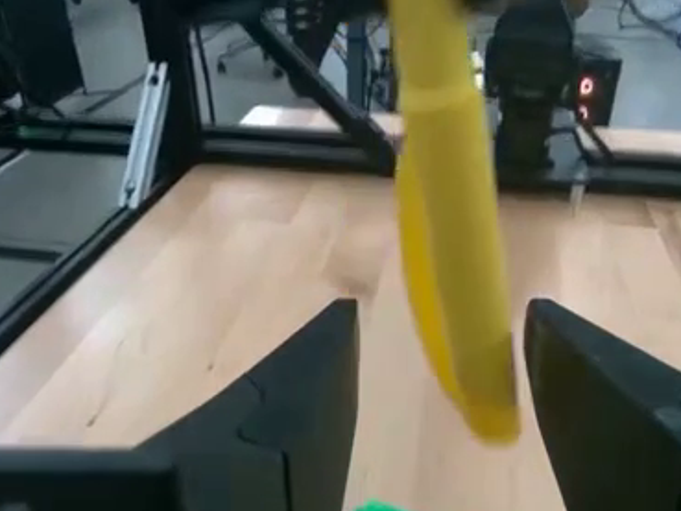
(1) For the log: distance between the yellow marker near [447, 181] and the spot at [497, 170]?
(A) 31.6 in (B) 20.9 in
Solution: B
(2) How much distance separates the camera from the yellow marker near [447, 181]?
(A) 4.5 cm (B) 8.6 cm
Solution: B
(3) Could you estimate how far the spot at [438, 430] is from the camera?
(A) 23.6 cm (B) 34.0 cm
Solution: B
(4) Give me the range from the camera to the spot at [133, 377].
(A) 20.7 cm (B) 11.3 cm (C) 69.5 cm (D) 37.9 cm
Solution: D
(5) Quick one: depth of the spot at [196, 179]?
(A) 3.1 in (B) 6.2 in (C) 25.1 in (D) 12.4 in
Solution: C
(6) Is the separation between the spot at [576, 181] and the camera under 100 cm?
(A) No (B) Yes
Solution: B
